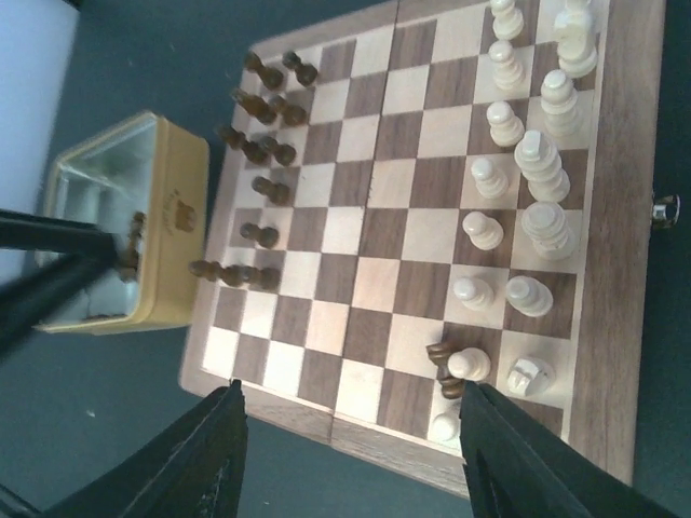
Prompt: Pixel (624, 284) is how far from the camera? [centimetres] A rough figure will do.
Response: 18

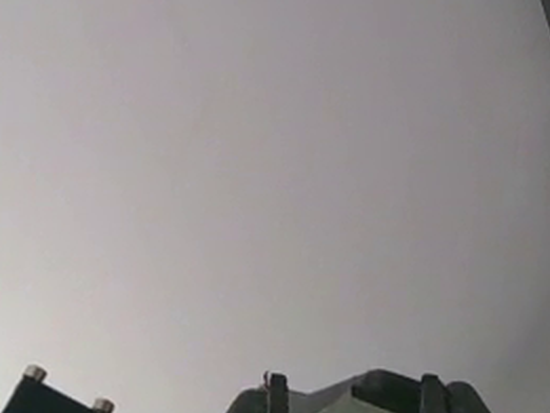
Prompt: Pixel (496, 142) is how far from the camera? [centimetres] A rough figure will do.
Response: 69

